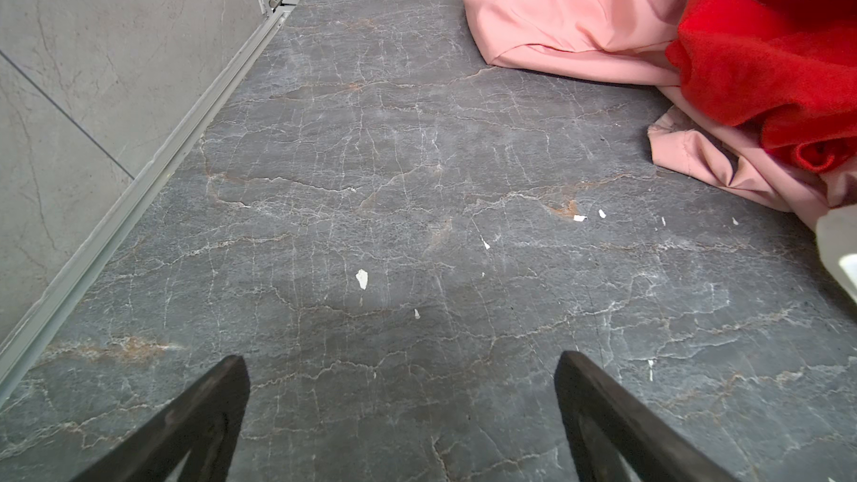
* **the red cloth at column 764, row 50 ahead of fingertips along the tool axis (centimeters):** 10.8
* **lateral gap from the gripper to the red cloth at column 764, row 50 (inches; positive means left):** -7.2
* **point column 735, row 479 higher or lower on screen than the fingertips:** lower
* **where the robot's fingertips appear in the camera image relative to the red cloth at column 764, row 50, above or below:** below
